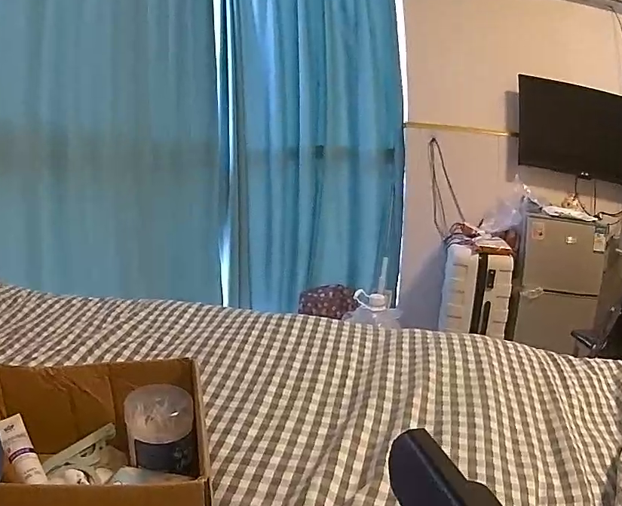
the point at (560,71) depth from viewpoint (feet):
6
the point at (15,143) depth from viewpoint (feet):
3
the point at (277,46) depth from viewpoint (feet):
7
the point at (165,87) depth from viewpoint (feet):
5
the point at (323,41) depth from viewpoint (feet):
7
